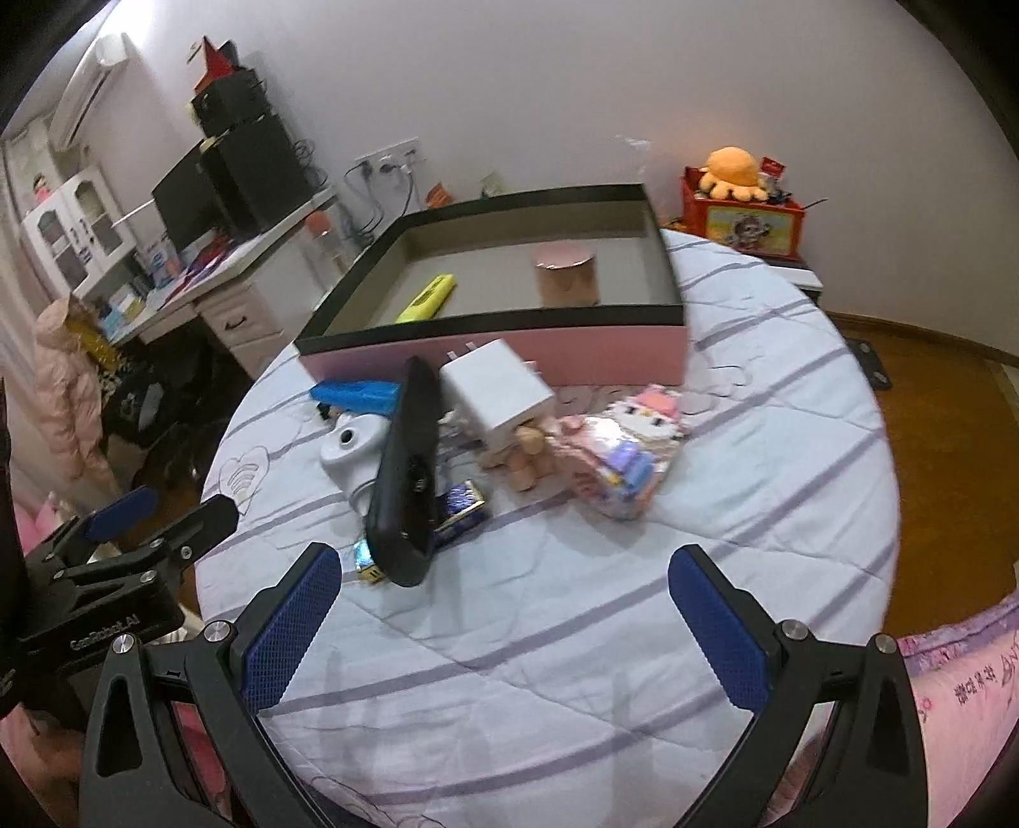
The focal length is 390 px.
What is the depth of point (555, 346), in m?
0.23
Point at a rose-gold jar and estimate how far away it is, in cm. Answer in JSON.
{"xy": [567, 277], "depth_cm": 24.8}
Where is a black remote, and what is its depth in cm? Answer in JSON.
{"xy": [408, 472], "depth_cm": 18.5}
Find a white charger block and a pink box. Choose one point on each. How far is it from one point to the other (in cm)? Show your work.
White charger block: pixel (497, 395), depth ~ 19.3 cm
Pink box: pixel (574, 344), depth ~ 22.6 cm
Gap across the image ~ 5.7 cm
Depth gap = 22.6 - 19.3 = 3.3 cm
Straight-line distance = sqrt(gap across the image**2 + depth gap**2) = sqrt(5.7**2 + 3.3**2) = 6.6 cm
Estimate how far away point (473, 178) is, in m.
1.04
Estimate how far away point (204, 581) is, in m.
0.22
